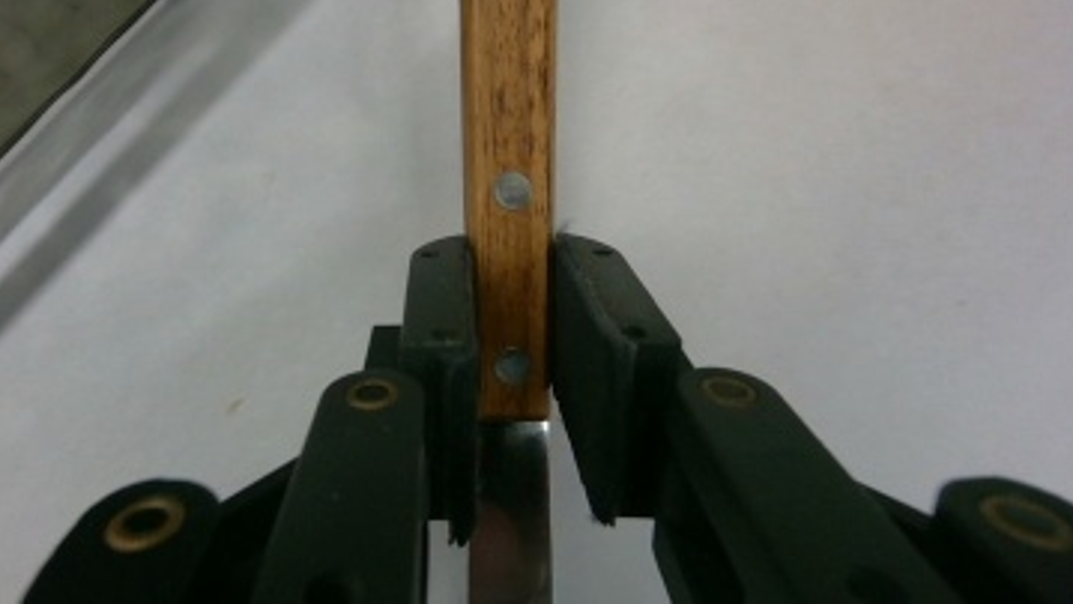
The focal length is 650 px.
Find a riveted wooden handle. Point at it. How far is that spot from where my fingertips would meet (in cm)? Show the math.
Where the fingertips would meet: pixel (512, 288), depth ≈ 11.4 cm
Riveted wooden handle: pixel (515, 249), depth ≈ 8.9 cm
Ahead = object depth - fingertip depth = 8.9 - 11.4 = -2.5 cm
Right of the fingertips ≈ -0.2 cm
Down from the fingertips ≈ -0.7 cm
Total distance = sqrt(ahead^2 + right^2 + down^2) = sqrt((-2.5)^2 + (-0.2)^2 + (-0.7)^2) = 2.6 cm
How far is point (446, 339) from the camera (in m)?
0.074
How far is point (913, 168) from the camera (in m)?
0.138
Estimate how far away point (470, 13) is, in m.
0.086
